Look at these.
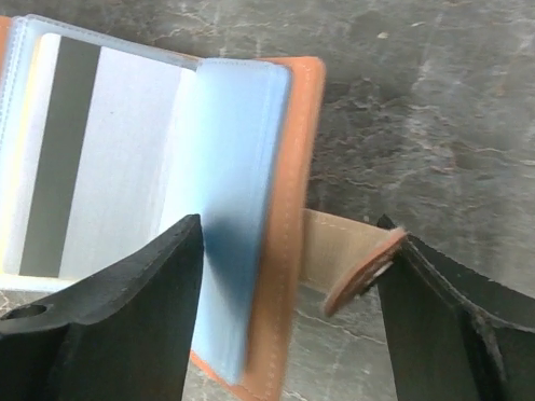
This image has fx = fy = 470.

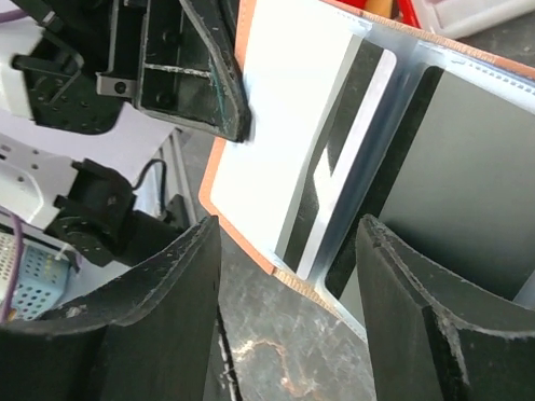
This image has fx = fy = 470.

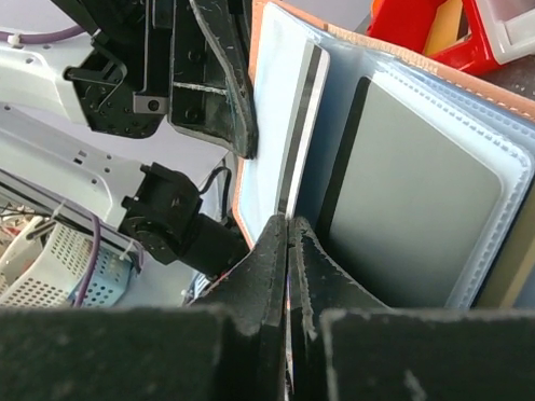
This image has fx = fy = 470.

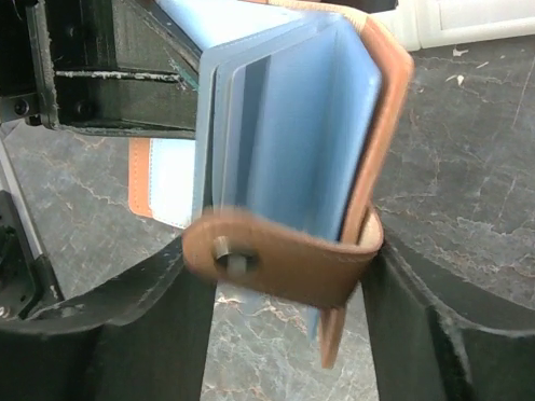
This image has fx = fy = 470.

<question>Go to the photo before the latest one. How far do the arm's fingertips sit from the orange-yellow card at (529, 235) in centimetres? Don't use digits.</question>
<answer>eight centimetres</answer>
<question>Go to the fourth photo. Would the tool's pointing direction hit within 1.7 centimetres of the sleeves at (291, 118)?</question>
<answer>no</answer>
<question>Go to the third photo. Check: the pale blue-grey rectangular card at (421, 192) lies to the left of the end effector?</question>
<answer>no</answer>
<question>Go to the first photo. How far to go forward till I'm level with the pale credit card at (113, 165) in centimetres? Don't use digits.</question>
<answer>three centimetres</answer>
